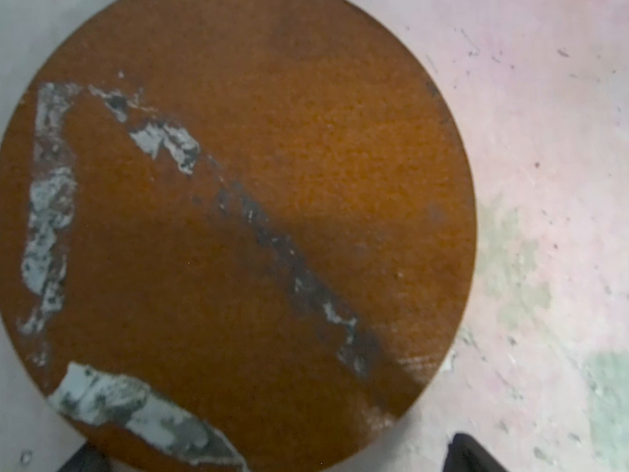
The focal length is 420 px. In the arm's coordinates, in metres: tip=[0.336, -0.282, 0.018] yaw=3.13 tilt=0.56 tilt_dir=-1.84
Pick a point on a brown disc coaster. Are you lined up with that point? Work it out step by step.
Brown disc coaster: pixel (230, 224)
Where the gripper would land: (274, 452)
Gap right in the image ≈ -0.010 m
Gap up in the image ≈ 0.048 m
Image right, in the arm's axes = (cos(yaw), sin(yaw)) = (cos(3.13), sin(3.13)) = (-1.000, 0.012)
Image up, in the arm's axes = (-sin(yaw), cos(yaw)) = (-0.012, -1.000)
Move = gap right × image right + gap up × image up = -0.010 × (-1.000, 0.012) + 0.048 × (-0.012, -1.000) = (0.009, -0.048) m
Goal = tip + move = (0.336, -0.282) + (0.009, -0.048) = (0.345, -0.330) m
Length of the move = √(0.009² + (-0.048)²) = 0.049 m
Lined up (within 0.02 m)? 0.049 ≥ 0.02, so no
